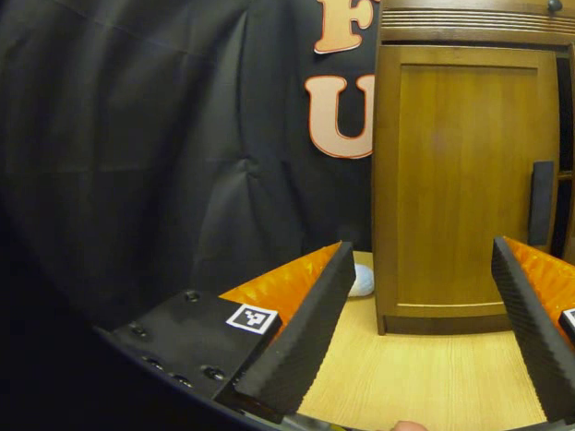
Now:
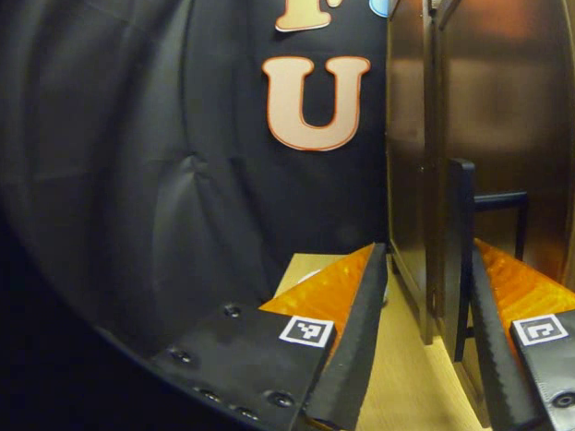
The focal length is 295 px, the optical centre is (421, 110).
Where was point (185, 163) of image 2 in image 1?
[239, 165]
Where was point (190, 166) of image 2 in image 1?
[243, 167]
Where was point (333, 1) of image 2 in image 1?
[363, 23]
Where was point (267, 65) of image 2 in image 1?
[308, 84]
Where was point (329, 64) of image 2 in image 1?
[360, 81]
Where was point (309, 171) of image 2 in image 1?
[344, 175]
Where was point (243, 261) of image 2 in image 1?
[282, 250]
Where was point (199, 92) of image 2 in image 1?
[253, 106]
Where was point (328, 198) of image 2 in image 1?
[359, 201]
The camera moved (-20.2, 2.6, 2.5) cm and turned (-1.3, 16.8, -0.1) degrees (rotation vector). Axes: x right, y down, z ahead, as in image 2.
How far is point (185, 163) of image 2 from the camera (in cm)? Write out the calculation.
In image 1: (239, 165)
Lens distortion: too large to triangulate
Depth ≈ 66.3 cm
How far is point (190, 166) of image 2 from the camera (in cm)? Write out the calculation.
In image 1: (243, 167)
Lens distortion: too large to triangulate
Depth ≈ 67.9 cm
